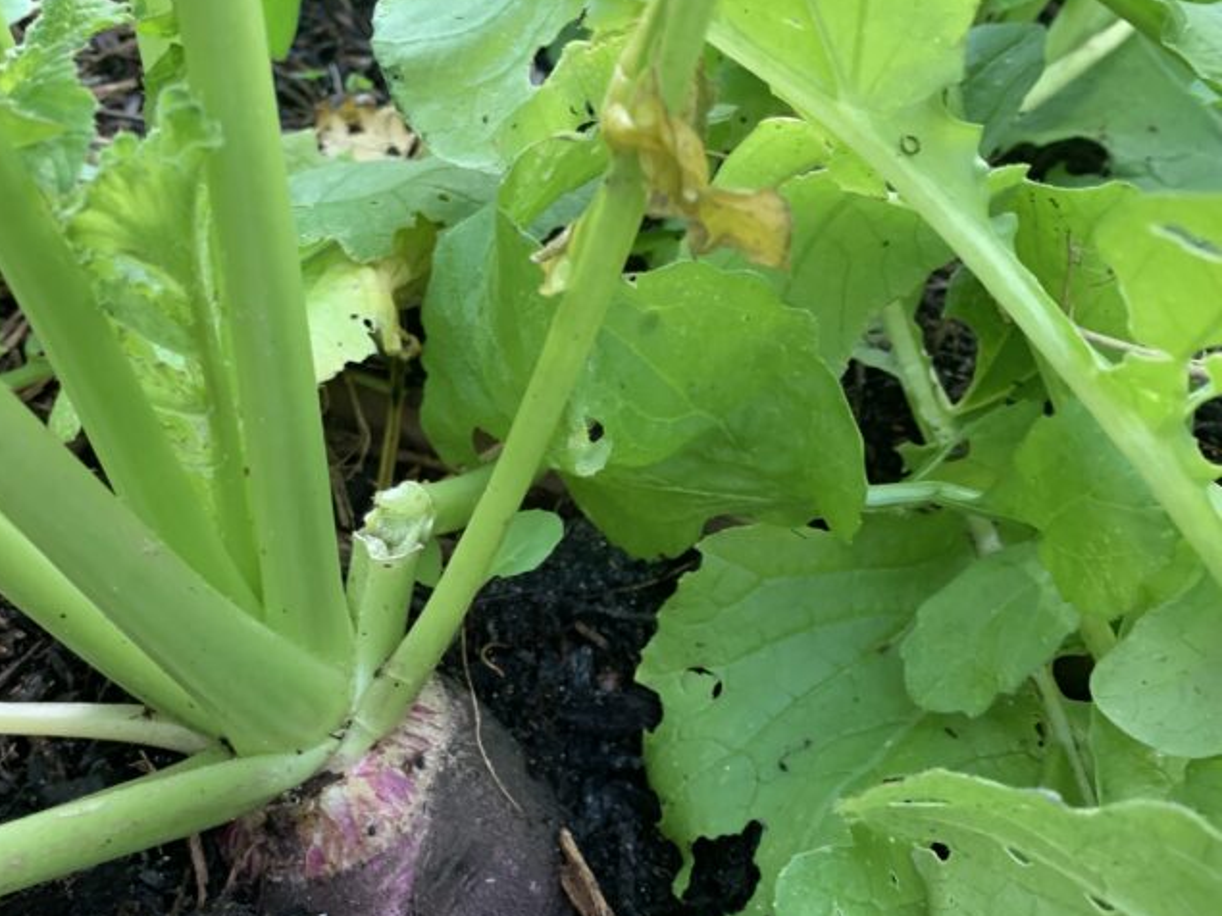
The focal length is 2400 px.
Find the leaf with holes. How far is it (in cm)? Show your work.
Pixel: (805, 682)
Edges: (655, 788), (967, 560)
Size in the image = √((967 - 655)² + (788 - 560)²) = 386 px
Real size ≈ 10.0 cm
Distance = focal length × real size / size in the image = 2400 × 10.0 / 386 = 62.2 cm
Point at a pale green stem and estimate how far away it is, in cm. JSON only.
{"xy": [612, 206], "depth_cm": 50.3}
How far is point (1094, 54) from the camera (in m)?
0.74
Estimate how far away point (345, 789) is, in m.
0.60
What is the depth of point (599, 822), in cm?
62.9
